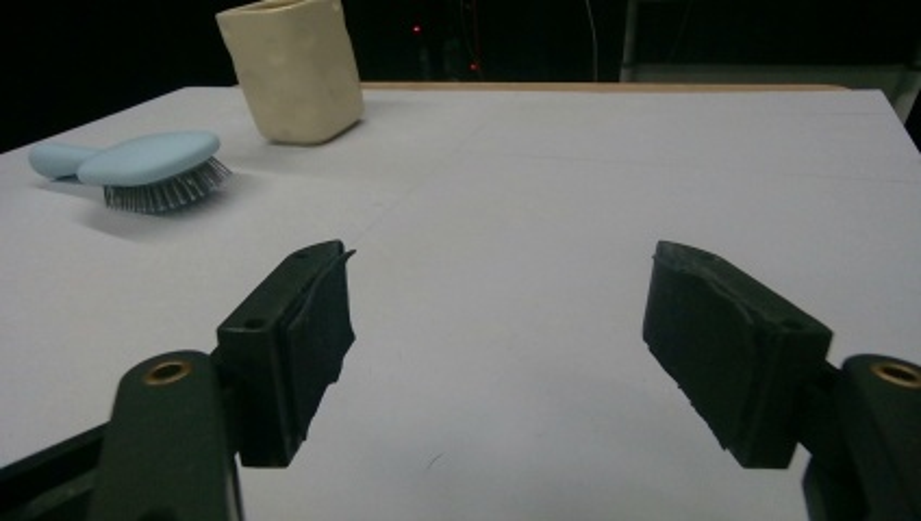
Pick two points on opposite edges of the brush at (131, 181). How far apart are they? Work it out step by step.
Actual size ≈ 4.6 cm
Opposite edges: (128, 142), (134, 210)
Size in the image = √((134 - 128)² + (210 - 142)²) = 68 px
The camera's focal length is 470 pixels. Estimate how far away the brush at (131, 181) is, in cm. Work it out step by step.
Distance from the camera = focal length × actual size / size in the image = 470 × 4.6 / 68 = 31.8 cm
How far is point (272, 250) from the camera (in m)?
0.270
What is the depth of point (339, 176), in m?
0.346
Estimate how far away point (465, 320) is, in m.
0.203
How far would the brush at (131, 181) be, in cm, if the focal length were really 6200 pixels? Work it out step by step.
Distance from the camera = focal length × actual size / size in the image = 6200 × 4.6 / 68 = 419.4 cm
